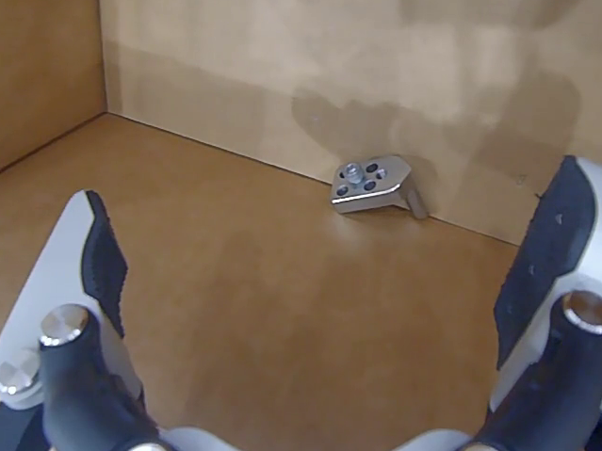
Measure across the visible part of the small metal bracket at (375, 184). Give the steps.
Actual size ≈ 4.3 cm
Opposite edges: (332, 181), (416, 187)
Size in pixels = sqrt((416 - 332)^2 + (187 - 181)^2) = 84 px
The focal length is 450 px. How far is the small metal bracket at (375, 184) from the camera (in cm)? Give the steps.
Depth = focal length * actual size / size in pixels = 450 * 4.3 / 84 = 23.0 cm
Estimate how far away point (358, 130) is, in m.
0.232
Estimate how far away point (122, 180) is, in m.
0.227
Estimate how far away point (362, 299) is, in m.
0.192
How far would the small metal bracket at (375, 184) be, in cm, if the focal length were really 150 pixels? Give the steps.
Depth = focal length * actual size / size in pixels = 150 * 4.3 / 84 = 7.7 cm
